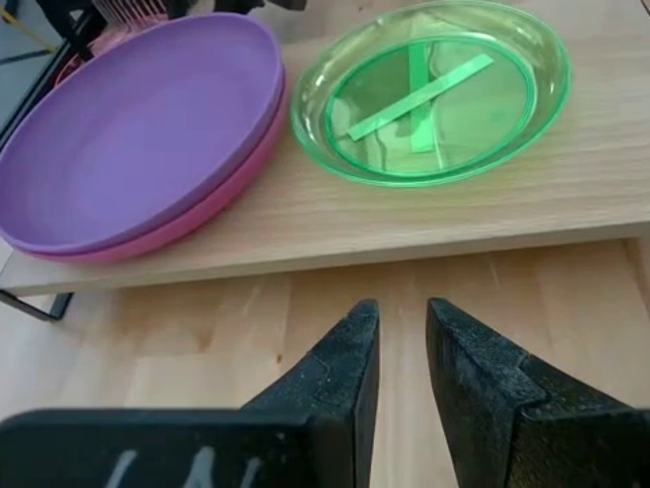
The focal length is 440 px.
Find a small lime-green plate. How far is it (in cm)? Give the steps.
Pixel: (431, 95)
Edge pixels: (294, 128), (568, 59)
Span in the image = √((568 − 294)² + (128 − 59)²) = 283 px
Actual span ≈ 15.7 cm
Distance from the camera = focal length × actual span ÷ span in the image = 440 × 15.7 ÷ 283 = 24.4 cm
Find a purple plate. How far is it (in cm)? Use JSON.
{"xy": [138, 134], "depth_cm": 29.8}
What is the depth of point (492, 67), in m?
0.265
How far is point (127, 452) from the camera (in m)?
0.036
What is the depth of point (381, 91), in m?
0.276
